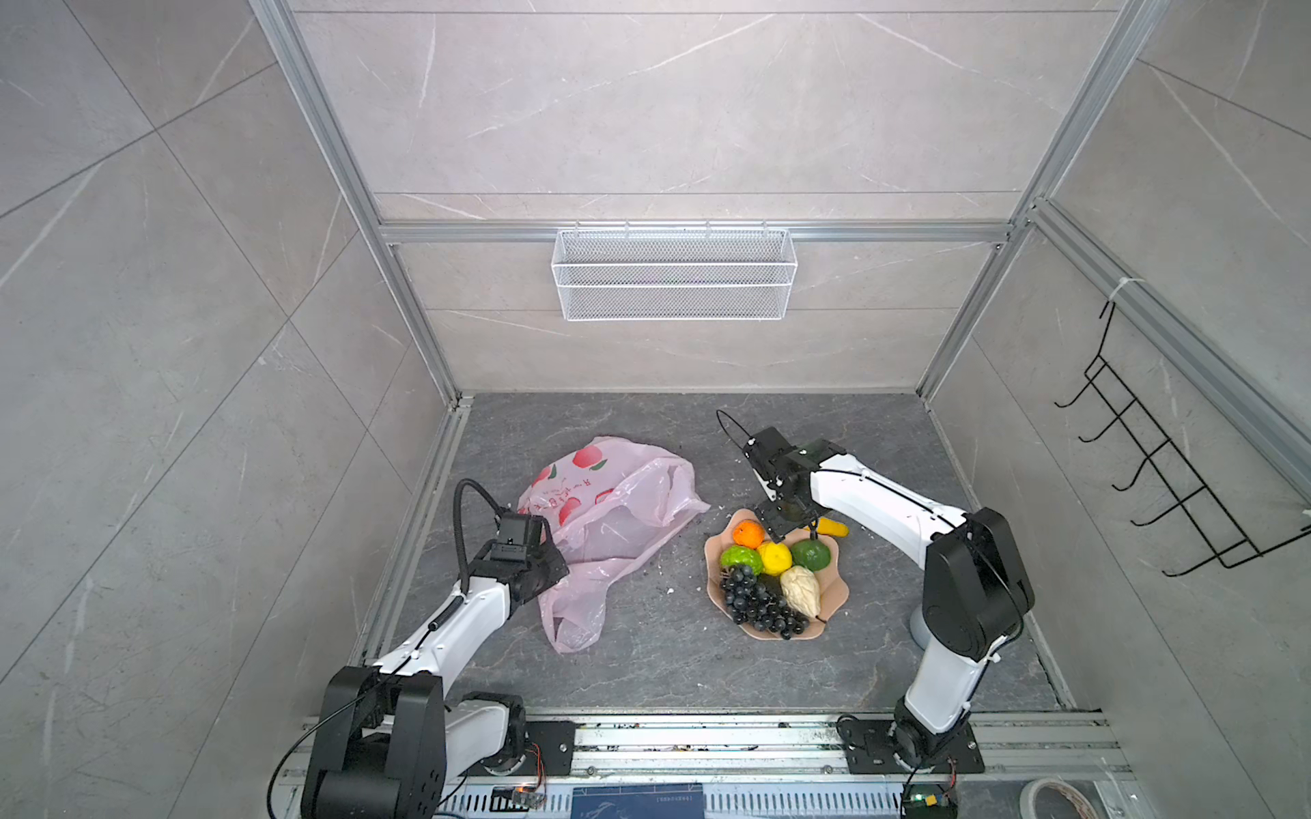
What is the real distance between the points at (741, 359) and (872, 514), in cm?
67.9
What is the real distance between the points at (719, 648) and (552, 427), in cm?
61.3
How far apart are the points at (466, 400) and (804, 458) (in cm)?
90.4
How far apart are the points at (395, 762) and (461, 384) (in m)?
0.971
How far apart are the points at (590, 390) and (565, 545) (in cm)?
48.8
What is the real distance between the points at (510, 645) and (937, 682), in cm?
64.7
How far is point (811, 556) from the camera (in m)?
0.866
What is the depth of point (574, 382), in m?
1.250
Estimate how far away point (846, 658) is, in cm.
84.0
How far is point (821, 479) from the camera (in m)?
0.628
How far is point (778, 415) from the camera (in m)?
1.190
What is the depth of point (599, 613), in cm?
80.8
